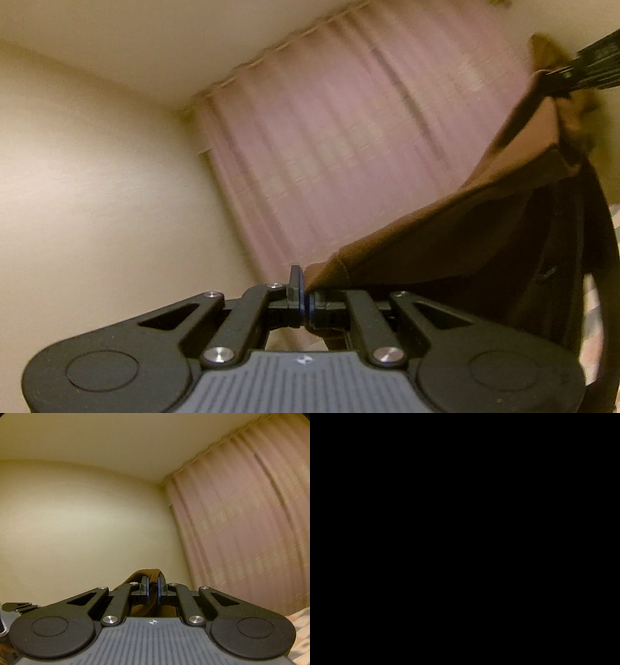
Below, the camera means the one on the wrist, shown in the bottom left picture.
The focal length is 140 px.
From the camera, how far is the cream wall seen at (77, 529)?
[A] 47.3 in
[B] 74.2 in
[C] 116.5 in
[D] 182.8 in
A
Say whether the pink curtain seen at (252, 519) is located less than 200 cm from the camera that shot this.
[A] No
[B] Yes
B
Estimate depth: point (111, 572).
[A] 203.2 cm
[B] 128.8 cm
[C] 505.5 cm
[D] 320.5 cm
B
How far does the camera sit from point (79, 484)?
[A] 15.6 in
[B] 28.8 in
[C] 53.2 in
C
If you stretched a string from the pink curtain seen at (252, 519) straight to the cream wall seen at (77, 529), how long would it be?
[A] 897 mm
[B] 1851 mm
B
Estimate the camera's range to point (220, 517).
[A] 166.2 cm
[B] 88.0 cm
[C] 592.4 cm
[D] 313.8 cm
A
